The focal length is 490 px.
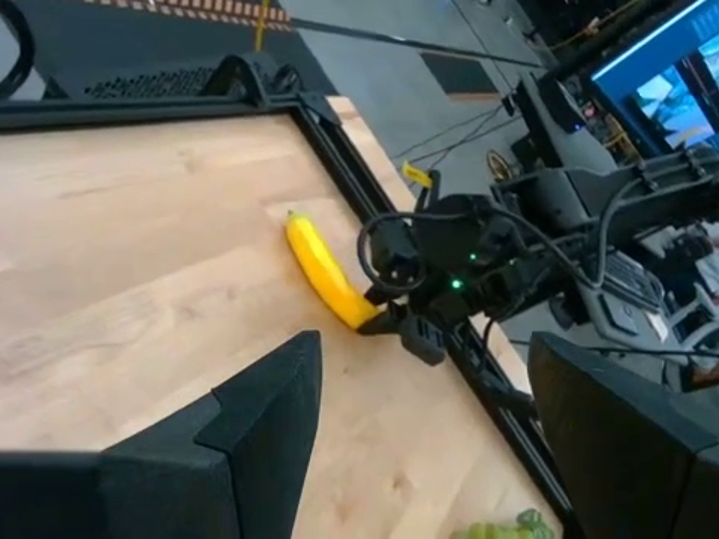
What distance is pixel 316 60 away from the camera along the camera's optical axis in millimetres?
2651

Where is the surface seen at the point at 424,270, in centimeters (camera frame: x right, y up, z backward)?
(6.6, -0.1, -48.6)

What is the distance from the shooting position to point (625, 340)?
1.049 meters

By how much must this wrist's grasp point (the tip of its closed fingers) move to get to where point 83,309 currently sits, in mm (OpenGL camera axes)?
(-230, -11, -276)

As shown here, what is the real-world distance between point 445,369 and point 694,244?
330.5 centimetres

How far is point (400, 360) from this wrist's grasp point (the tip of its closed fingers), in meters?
0.515

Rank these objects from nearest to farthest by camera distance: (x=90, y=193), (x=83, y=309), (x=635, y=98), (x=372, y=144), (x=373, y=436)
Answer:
1. (x=83, y=309)
2. (x=90, y=193)
3. (x=373, y=436)
4. (x=372, y=144)
5. (x=635, y=98)

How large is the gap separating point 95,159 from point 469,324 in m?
0.512

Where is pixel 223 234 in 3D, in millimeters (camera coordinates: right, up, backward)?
(-142, 37, -518)

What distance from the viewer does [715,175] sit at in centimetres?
47.6

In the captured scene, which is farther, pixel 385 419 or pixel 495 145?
pixel 495 145

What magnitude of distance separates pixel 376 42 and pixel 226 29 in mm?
1442

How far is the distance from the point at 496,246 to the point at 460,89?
159.90 inches

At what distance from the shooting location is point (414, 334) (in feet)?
1.542

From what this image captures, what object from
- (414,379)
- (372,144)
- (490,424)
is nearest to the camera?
(414,379)

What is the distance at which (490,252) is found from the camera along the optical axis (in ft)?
1.395

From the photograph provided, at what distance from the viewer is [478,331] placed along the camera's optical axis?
745mm

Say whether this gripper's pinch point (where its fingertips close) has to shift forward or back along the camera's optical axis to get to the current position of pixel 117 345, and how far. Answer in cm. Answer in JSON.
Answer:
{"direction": "forward", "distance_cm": 28.1}

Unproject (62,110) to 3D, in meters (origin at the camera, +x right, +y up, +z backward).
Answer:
(-0.261, 0.140, -0.435)

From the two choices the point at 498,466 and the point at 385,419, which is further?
the point at 498,466

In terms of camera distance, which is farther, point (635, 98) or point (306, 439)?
point (635, 98)

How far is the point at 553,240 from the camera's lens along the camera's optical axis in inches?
17.13

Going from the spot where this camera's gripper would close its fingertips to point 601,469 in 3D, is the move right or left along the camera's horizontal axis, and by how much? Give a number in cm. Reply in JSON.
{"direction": "right", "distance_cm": 2.4}

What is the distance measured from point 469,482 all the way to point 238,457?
23.68 inches

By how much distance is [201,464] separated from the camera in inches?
2.14

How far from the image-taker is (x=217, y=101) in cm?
58.4

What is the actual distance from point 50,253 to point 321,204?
339mm
